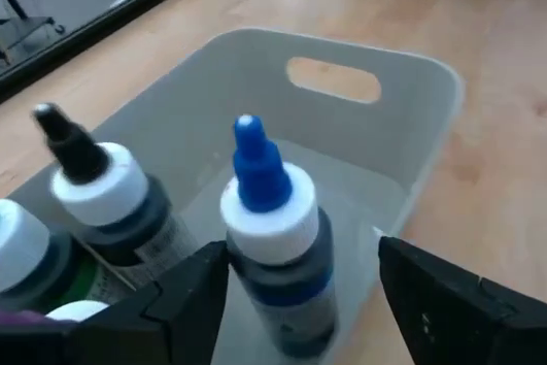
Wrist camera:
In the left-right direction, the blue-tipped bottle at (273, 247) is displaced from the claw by 9 millimetres left.
